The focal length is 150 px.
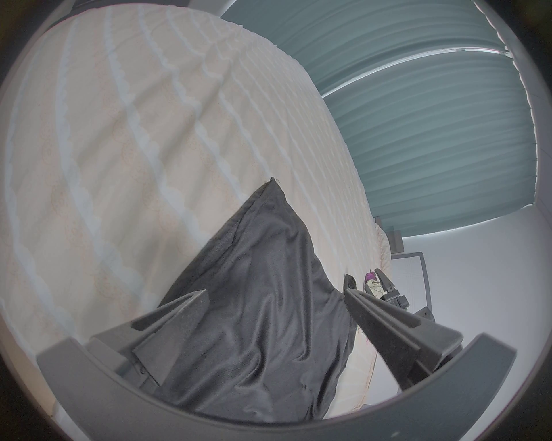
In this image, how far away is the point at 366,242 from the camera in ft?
2.56

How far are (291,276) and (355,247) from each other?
45.2cm

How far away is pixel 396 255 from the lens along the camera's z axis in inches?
52.71

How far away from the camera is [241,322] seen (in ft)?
0.49

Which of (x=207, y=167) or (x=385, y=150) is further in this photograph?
(x=385, y=150)

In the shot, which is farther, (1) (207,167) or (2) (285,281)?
(2) (285,281)

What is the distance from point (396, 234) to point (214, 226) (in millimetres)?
2049

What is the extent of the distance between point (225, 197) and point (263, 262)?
0.306 feet

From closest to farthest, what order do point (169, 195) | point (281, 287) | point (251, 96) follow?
point (169, 195) < point (281, 287) < point (251, 96)

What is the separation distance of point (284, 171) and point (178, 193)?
196mm

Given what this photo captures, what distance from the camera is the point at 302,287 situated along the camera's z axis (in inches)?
9.16

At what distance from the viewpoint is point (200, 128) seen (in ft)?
0.51

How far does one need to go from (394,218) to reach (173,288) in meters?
2.02

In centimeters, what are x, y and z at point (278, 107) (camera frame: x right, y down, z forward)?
(0.7, -28.4, 31.9)

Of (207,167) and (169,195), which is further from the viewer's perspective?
(207,167)

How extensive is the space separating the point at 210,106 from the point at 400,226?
6.935 feet

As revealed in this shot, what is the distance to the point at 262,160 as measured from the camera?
0.769ft

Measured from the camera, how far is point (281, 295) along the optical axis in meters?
0.20

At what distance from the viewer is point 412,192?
1.19m

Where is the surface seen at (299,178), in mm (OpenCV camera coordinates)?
(52, -91, 315)

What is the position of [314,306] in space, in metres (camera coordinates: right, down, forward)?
(0.075, 0.167, 0.259)

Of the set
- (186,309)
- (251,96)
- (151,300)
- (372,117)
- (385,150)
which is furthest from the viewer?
(385,150)

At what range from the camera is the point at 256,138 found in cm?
23.4
